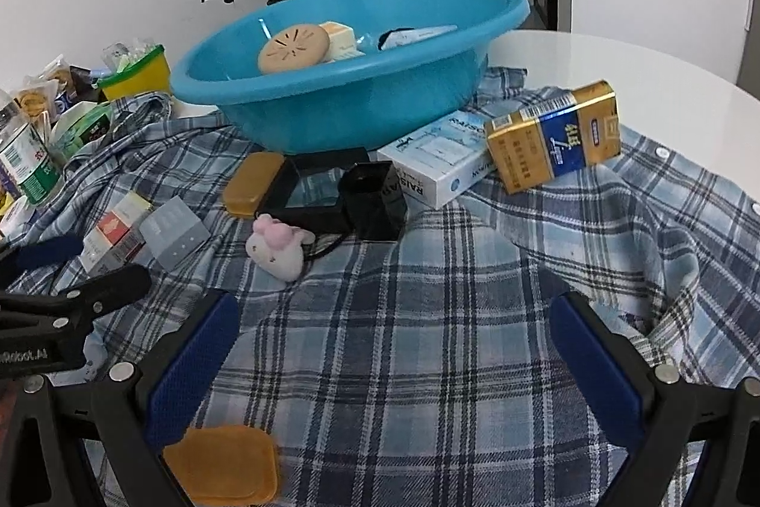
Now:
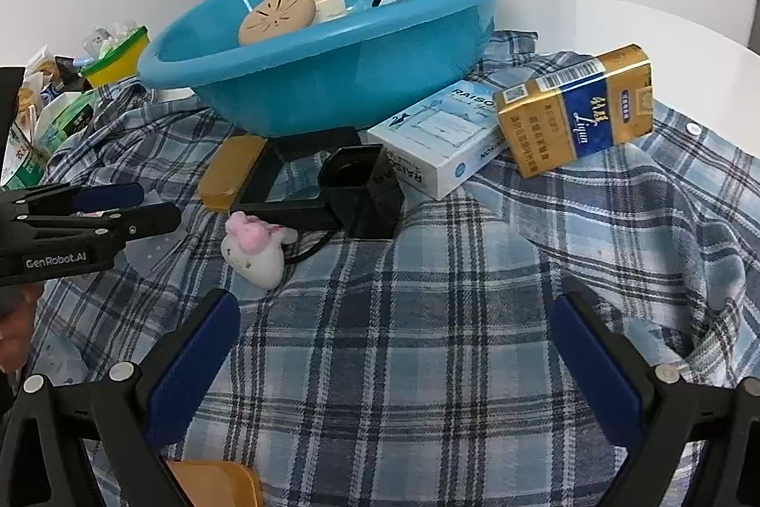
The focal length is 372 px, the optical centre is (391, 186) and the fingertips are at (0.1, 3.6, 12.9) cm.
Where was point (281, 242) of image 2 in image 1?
[301, 242]
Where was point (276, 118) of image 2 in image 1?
[294, 138]
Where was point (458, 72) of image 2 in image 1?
[456, 103]
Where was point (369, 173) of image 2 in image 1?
[381, 184]
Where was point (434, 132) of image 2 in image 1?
[434, 153]
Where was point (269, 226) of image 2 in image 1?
[292, 228]
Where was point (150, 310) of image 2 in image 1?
[176, 299]
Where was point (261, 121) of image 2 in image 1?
[280, 140]
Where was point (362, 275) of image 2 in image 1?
[372, 269]
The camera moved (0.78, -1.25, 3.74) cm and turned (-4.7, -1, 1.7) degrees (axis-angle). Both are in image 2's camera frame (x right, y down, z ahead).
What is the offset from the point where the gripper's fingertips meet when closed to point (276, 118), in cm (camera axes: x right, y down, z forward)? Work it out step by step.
Same point in image 1: (294, 138)
Lens distortion: too large to triangulate
Depth ≈ 22.7 cm
Right of the camera ≈ -7.4 cm
Down from the camera ≈ -4.3 cm
From the fingertips = (right, down, depth) − fingertips = (-7.4, -4.3, 22.7) − (0.1, 3.6, 12.9) = (-7.5, -7.9, 9.8) cm
Is that point where the fingertips would close? no
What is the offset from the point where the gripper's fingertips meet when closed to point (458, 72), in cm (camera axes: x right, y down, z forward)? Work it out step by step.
Same point in image 1: (456, 103)
Lens distortion: small
Without the rotation = (456, 103) rotated by (4.7, 1, -1.7) degrees = (461, 68)
Parallax in y = 68 − 72 = -4 px, too small to triangulate
Depth ≈ 24.4 cm
Right of the camera ≈ 4.6 cm
Down from the camera ≈ -7.8 cm
From the fingertips = (right, down, depth) − fingertips = (4.6, -7.8, 24.4) − (0.1, 3.6, 12.9) = (4.5, -11.4, 11.5) cm
Is that point where the fingertips would close? no
